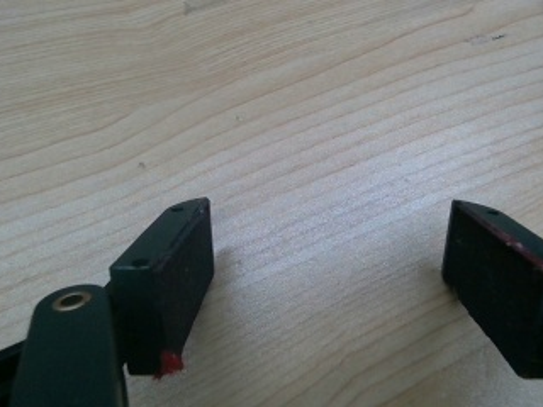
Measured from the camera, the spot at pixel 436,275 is 16.5cm away.
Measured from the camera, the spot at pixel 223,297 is 16.0cm away.
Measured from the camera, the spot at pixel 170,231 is 9.7cm away.
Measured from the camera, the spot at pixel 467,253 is 12.2cm away.
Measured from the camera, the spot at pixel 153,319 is 8.6cm away.
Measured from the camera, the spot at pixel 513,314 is 8.9cm away.
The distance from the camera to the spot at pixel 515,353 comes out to 9.1cm.
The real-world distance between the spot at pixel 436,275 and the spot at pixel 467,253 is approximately 4.7cm.
